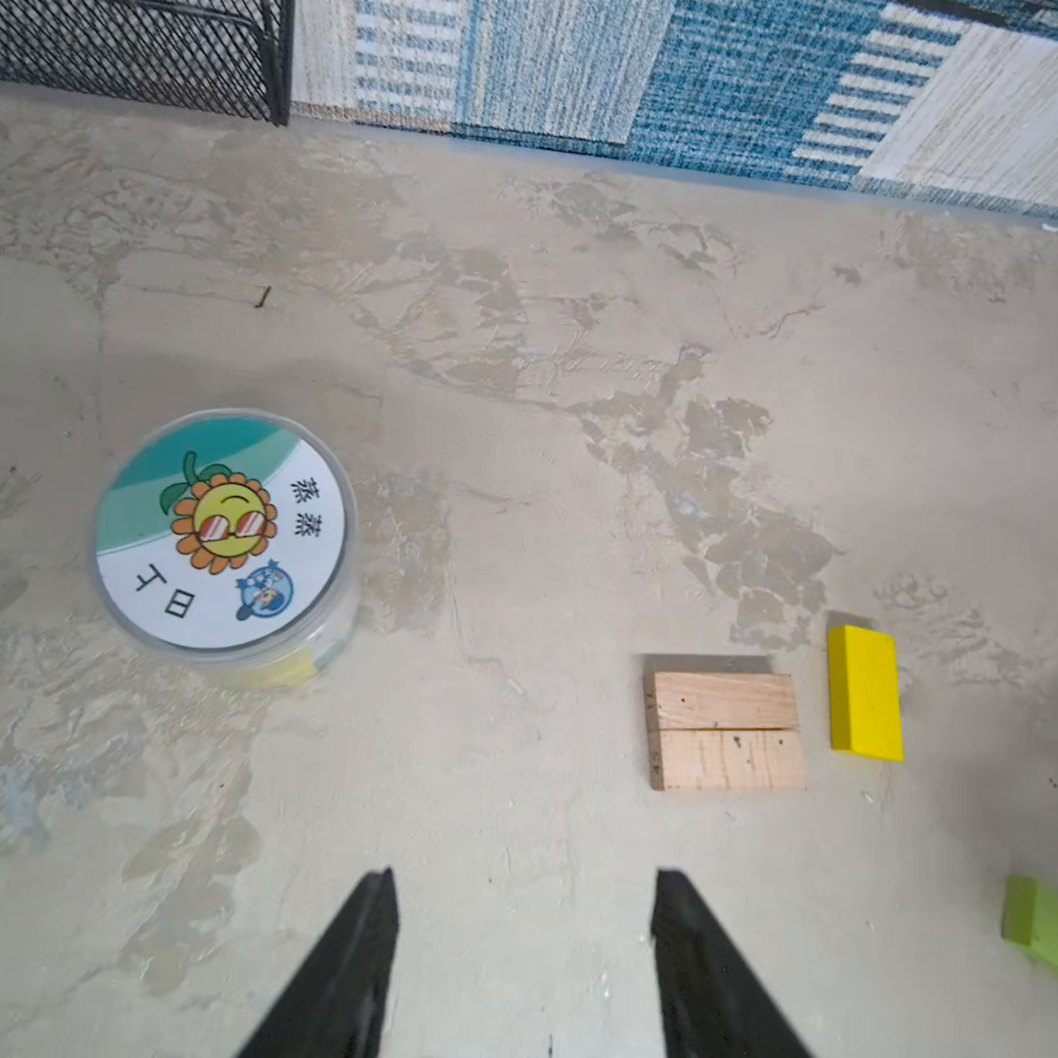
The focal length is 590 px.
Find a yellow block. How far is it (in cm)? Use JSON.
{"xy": [862, 651], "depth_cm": 31.4}
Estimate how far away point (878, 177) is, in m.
0.504
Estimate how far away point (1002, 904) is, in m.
0.299
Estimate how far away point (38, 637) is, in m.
0.248
